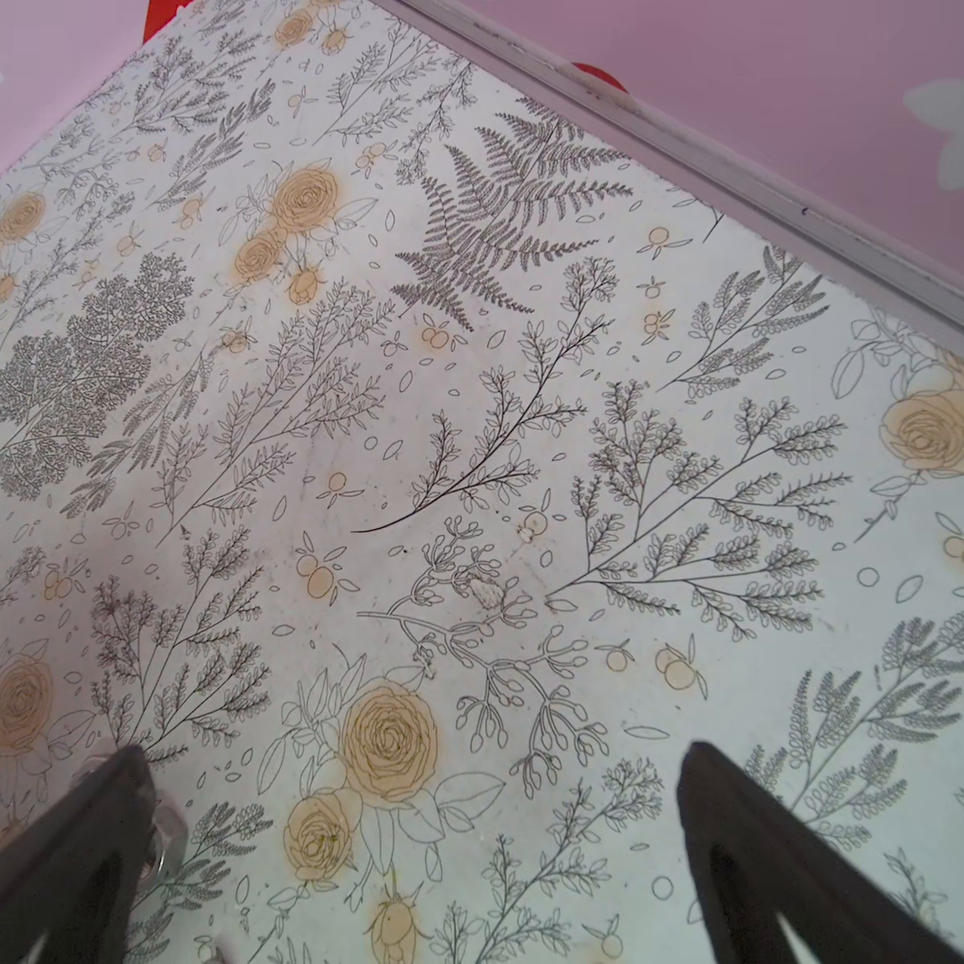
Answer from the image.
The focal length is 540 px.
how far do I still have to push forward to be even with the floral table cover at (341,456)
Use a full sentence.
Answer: For the fingertips to be even with the floral table cover at (341,456), the arm must advance 16.6 centimeters.
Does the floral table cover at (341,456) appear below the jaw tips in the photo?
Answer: No.
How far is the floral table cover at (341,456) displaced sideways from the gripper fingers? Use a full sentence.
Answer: Measured left/right from the fingertips, the floral table cover at (341,456) sits 3.6 centimeters left.
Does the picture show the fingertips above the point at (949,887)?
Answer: Yes.
